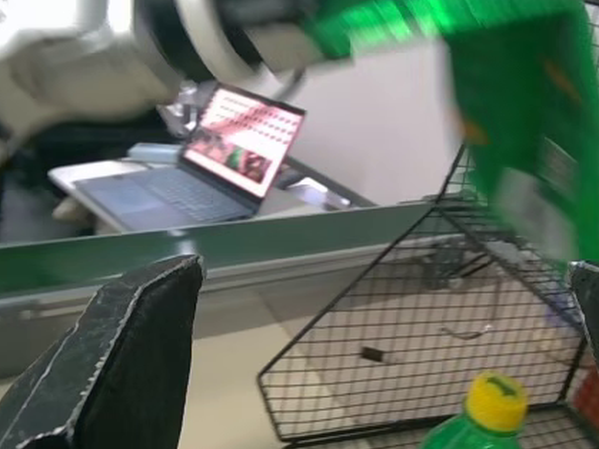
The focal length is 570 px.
I'm checking: pixel 176,371 further than 2.3 inches from the camera? True or false?
True
Where along the depth axis is pixel 249,26, counting from the camera in inches?
~8.2 inches
is pixel 35,52 nearer to camera compared to pixel 456,275
True or false?
True
How far away does pixel 323,431 sit from the point where this was shot in inches?
~17.5 inches
i need the depth for pixel 170,248
I need it in inches.
~22.0 inches
Estimate, in the real 3D scene, the distance from pixel 276,292 to pixel 249,26. I need it in inches.
~17.5 inches
Roughly how far is pixel 323,431 from pixel 35,52 in the actual scene in inches?
~13.3 inches
